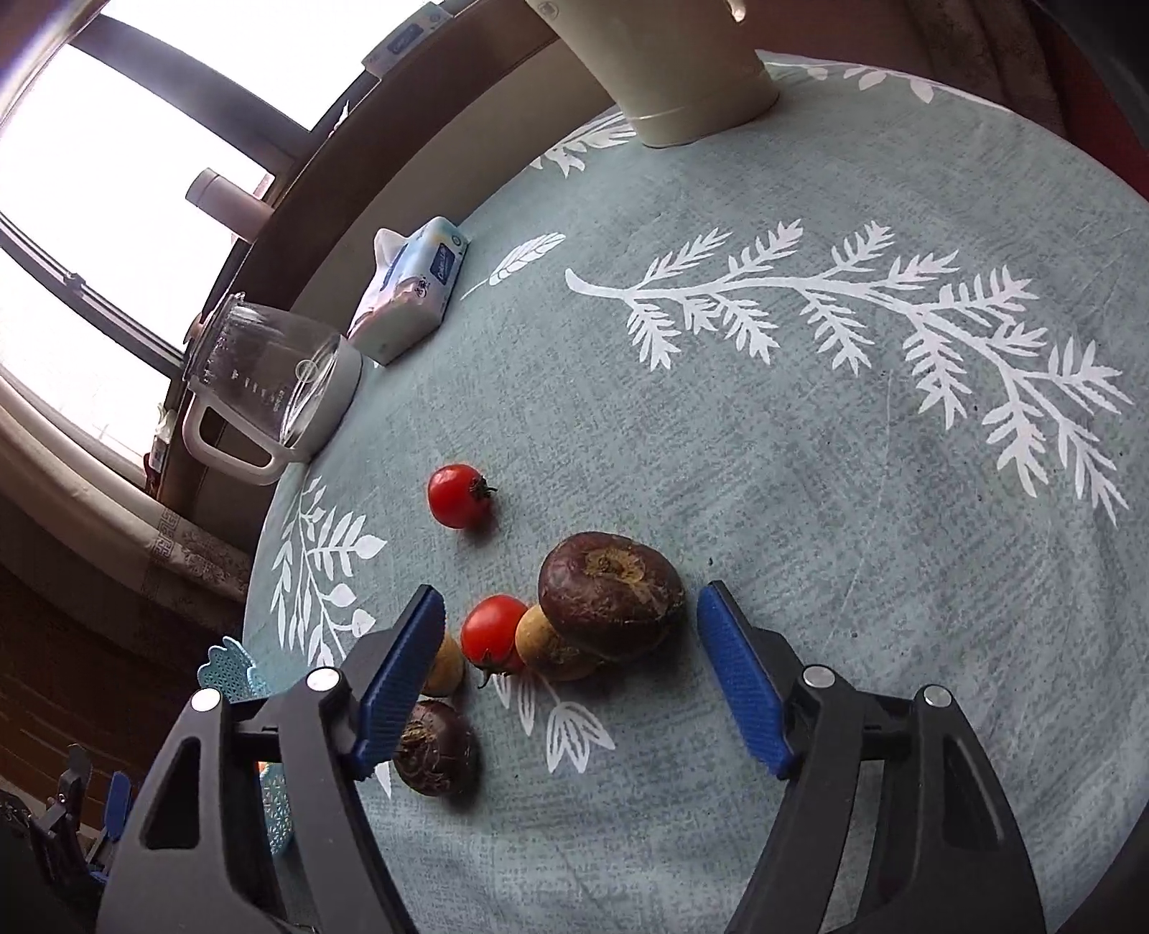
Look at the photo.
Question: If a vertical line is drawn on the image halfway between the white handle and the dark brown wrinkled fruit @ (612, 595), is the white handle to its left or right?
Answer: left

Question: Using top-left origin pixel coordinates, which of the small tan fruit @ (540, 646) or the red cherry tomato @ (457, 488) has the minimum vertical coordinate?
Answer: the red cherry tomato

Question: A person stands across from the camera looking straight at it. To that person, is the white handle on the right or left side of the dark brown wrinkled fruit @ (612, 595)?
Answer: right

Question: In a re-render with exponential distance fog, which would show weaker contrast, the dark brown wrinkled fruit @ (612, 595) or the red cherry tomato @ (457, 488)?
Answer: the red cherry tomato

